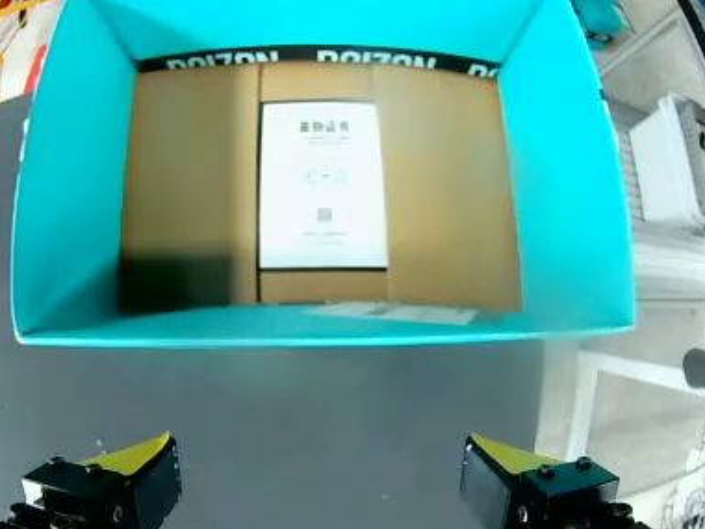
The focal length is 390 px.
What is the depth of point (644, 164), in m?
0.71
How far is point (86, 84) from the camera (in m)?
0.25
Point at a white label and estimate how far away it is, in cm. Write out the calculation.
Position in the image: (323, 182)
Opposite edges: (258, 185), (383, 185)
Size in pixels = 383 − 258 = 125 px
Real size ≈ 11.5 cm
Depth = focal length × real size ÷ size in pixels = 390 × 11.5 ÷ 125 = 35.9 cm
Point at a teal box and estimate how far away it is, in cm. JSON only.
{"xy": [64, 145], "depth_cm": 23.5}
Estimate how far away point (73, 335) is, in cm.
20.7
